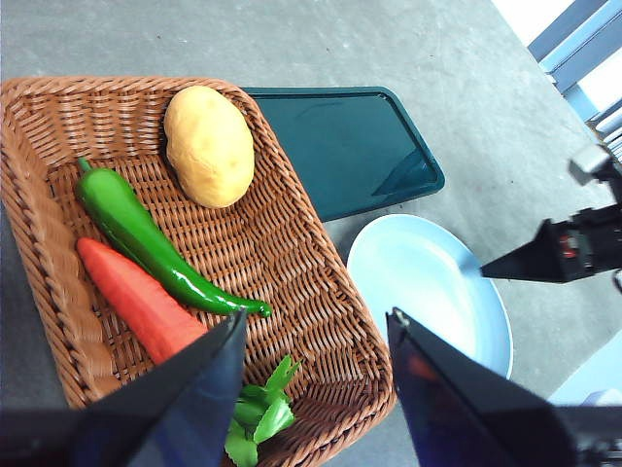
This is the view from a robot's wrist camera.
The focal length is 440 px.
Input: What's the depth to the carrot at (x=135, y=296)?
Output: 27.8 cm
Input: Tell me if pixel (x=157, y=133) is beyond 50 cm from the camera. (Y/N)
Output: N
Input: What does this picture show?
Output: A gripper is held over a wicker basket of vegetable-like items, with a dark tray and a pale round plate beside it on a grey surface.
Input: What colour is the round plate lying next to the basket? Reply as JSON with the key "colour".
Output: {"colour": "light blue"}
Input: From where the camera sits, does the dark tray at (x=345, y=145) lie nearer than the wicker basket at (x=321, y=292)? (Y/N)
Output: N
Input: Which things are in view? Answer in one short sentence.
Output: There is a wicker basket, a green chili pepper, a red carrot-like item, a yellowish potato-like item, some green leaves, a dark tray, a pale plate and parts of robot grippers.
